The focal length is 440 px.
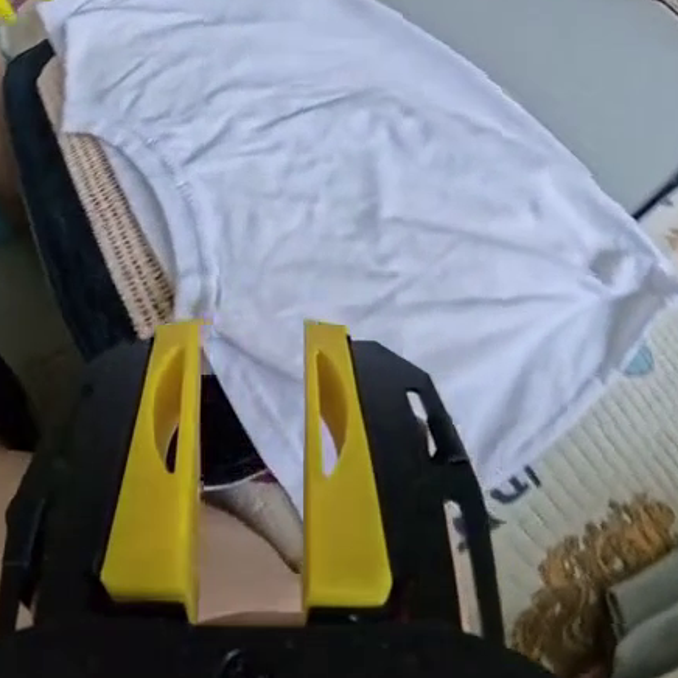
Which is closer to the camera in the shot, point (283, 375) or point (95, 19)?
point (283, 375)

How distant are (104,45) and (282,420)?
554mm

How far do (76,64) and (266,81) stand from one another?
0.267m

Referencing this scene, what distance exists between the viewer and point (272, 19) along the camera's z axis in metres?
0.545

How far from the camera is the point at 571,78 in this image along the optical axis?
2.050 feet

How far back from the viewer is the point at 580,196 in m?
0.497

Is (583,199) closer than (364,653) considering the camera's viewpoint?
No

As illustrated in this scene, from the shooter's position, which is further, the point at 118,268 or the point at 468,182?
the point at 468,182

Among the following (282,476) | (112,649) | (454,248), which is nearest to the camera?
(112,649)

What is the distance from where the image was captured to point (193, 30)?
1.662ft

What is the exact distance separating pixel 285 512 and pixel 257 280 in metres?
0.198

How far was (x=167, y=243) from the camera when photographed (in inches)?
15.21

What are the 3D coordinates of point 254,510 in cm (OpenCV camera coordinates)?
(-6.7, 14.3, 34.4)

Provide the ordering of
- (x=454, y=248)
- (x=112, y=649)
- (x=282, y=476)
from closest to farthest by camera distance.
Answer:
(x=112, y=649) → (x=282, y=476) → (x=454, y=248)

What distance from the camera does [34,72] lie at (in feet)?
1.521

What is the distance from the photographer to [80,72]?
448 mm

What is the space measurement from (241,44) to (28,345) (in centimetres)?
95.8

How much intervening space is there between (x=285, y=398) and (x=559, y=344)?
27.7 cm

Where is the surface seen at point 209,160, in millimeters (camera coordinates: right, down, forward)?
(-128, -184, 415)

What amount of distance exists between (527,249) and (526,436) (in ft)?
0.632

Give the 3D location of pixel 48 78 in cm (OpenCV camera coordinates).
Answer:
(-38.8, -37.3, 46.1)

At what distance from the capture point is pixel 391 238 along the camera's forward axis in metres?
0.416

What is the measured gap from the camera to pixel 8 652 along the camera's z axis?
38 mm
